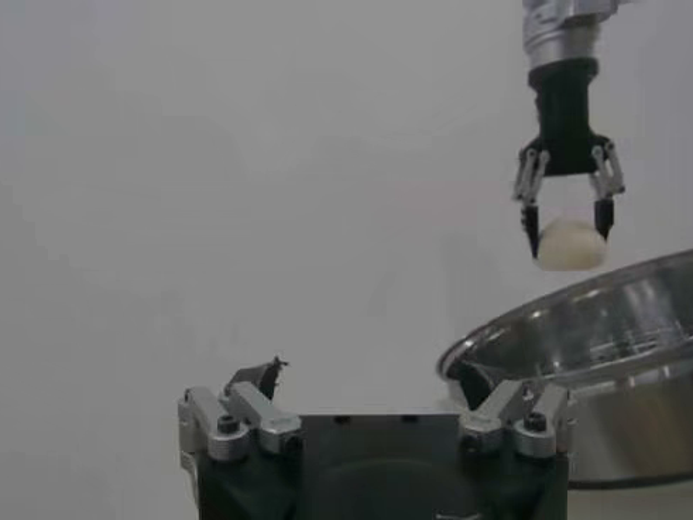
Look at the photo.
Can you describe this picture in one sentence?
A robot arm holds a pale, rounded bun-like object above a shiny metal pot or steamer, with another gripper in the foreground against a plain whitish background.
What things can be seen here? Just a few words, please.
Two robot grippers, a pale bun-like object, a metal pot or steamer
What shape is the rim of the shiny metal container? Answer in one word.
Round
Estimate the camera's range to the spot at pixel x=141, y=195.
Close to 25.3 inches.
